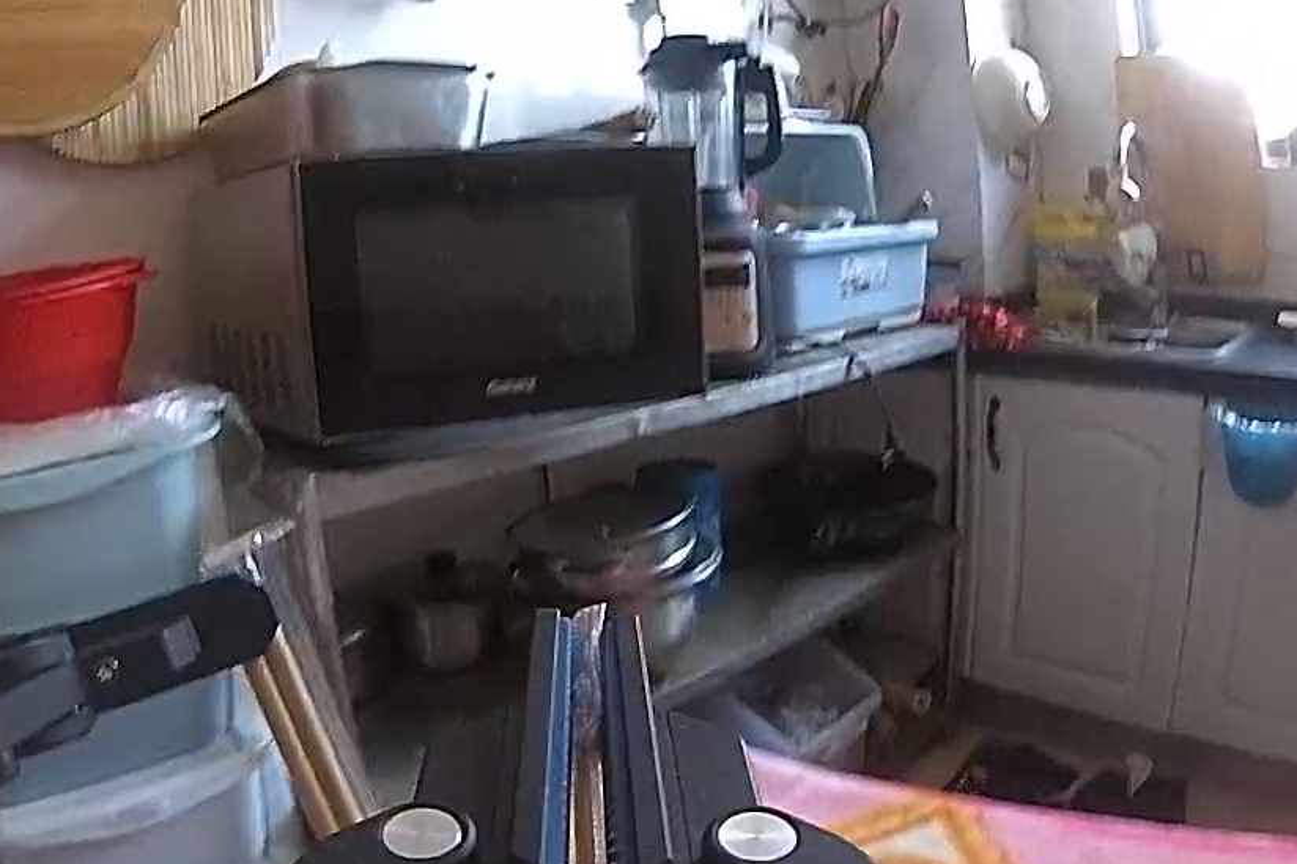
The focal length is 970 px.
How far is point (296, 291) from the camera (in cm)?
85.3
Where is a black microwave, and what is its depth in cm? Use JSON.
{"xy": [386, 290], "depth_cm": 86.1}
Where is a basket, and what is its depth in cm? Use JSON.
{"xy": [10, 347], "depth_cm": 70.3}
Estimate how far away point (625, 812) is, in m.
0.085
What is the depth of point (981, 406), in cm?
157.5
